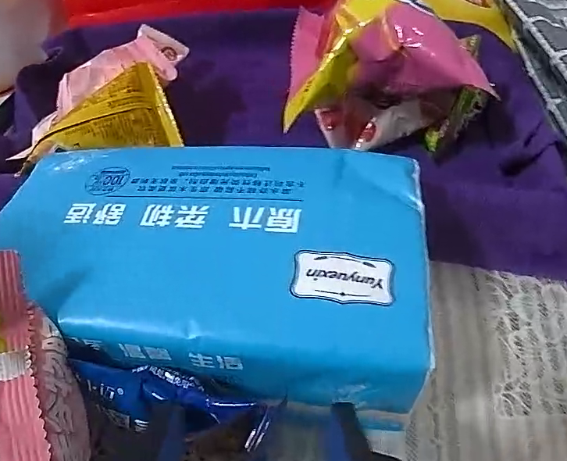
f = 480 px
depth reading for point 532,401 ... 15.6 centimeters.
depth reading for point 251,130 ... 28.0 centimeters.
depth reading for point 308,417 ... 14.6 centimeters.
depth reading for point 387,163 ... 16.3 centimeters.
depth reading for point 369,130 ... 24.7 centimeters.
depth reading for point 247,83 ... 32.0 centimeters.
